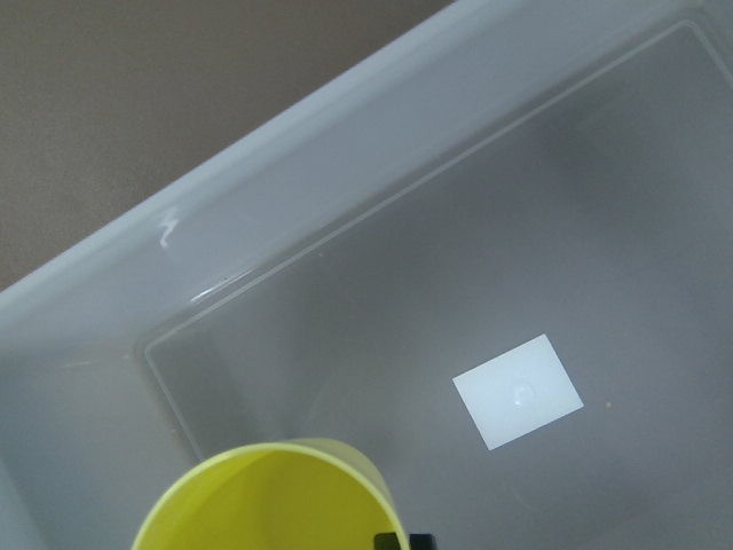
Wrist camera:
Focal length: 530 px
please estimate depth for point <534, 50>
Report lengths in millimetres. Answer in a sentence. Relative to the camera, point <534, 50> sits at a depth of 188 mm.
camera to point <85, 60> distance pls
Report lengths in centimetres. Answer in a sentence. Seen from the camera, point <85, 60> lies at a depth of 26.9 cm.
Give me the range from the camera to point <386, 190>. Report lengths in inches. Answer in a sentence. The z-distance from the camera to point <386, 190> is 9.4 in.
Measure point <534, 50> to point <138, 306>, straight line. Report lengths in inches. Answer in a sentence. Point <534, 50> and point <138, 306> sit about 7.1 in from each other.
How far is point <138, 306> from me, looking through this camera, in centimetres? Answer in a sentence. The estimated depth of point <138, 306> from the camera is 21.8 cm.
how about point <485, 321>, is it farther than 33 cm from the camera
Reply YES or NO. NO
